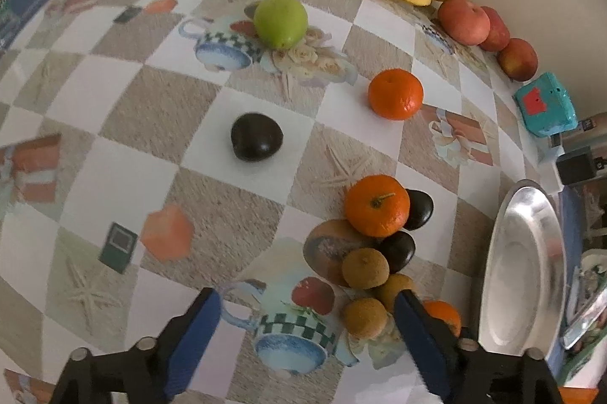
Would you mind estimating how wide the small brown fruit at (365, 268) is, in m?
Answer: 0.025 m
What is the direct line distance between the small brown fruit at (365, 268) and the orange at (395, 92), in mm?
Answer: 115 mm
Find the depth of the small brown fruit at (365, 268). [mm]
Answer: 136 mm
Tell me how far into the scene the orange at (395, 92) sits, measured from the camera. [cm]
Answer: 15.0 cm
